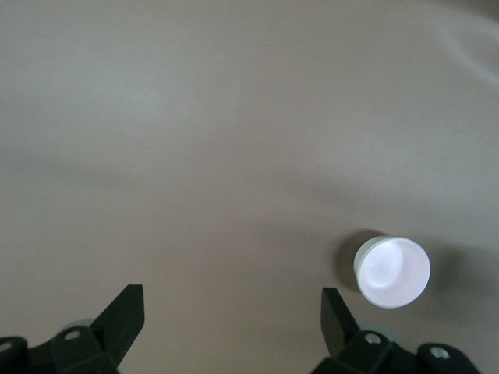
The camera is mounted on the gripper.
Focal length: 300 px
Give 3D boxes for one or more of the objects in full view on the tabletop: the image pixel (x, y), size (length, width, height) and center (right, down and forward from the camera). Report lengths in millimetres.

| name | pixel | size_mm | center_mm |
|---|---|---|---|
| white cup | [391, 272] | [125, 117, 42] | [234, 139, 510] |

